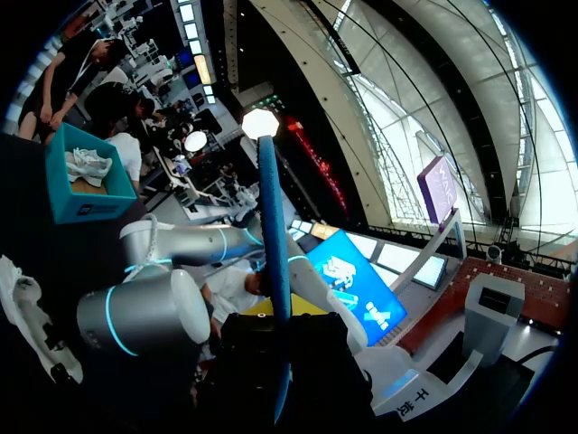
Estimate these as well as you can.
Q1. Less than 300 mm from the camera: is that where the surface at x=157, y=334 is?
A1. Yes

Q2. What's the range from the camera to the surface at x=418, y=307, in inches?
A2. 75 in

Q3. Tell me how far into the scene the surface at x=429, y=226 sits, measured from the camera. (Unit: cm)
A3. 383 cm

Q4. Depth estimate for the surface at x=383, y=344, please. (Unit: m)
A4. 1.75 m

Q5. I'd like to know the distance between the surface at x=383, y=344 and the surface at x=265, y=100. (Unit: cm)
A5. 688 cm

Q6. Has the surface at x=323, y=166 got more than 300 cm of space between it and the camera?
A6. Yes

